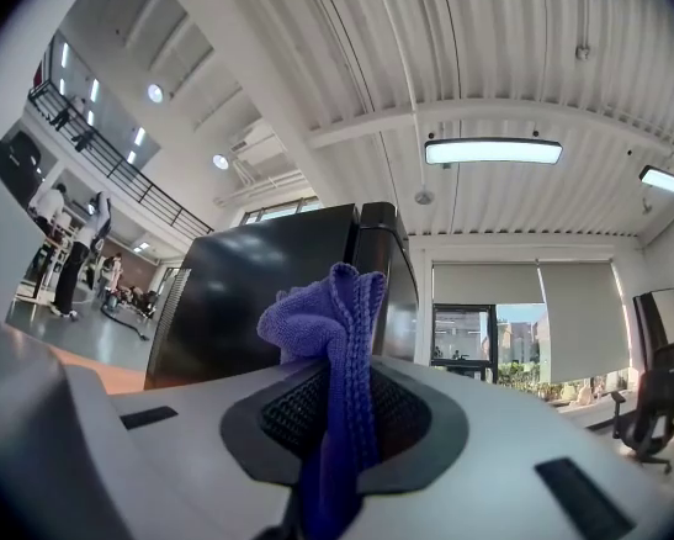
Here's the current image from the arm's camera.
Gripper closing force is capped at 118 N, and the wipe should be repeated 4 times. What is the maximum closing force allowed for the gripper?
The gripper's closing force is capped at 118 N.
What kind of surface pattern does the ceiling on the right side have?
Parallel ridges, like corrugated panels
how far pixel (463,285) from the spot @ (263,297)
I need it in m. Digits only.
3.08
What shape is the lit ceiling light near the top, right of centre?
It is a long, narrow rectangle.
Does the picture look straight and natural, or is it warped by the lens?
It is warped by a wide-angle lens, with straight lines bending and dark corners.
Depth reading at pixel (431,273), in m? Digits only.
2.67
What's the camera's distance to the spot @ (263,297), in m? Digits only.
0.17
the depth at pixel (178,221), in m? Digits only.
5.06
